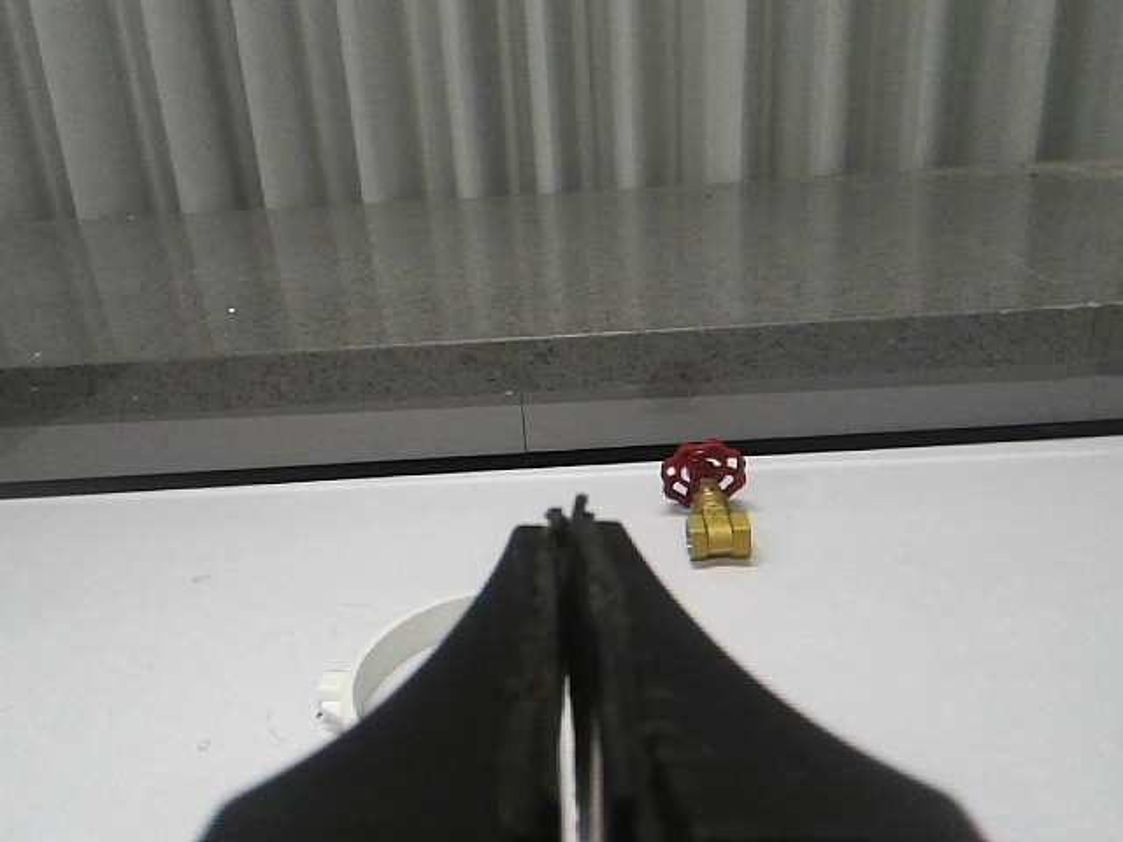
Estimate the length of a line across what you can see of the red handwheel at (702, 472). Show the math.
Physical size ≈ 5.1 cm
Edges: (662, 478), (745, 466)
Apparent size = √((745 − 662)² + (478 − 466)²) = 84 px
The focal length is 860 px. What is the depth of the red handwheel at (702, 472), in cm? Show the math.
Distance from the camera = focal length × physical size ÷ apparent size = 860 × 5.1 ÷ 84 = 52.2 cm
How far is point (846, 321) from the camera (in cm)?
55.9
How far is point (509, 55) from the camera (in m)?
1.089
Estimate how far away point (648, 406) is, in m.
0.595
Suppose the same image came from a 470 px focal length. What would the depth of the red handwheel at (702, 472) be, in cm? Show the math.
Distance from the camera = focal length × physical size ÷ apparent size = 470 × 5.1 ÷ 84 = 28.5 cm
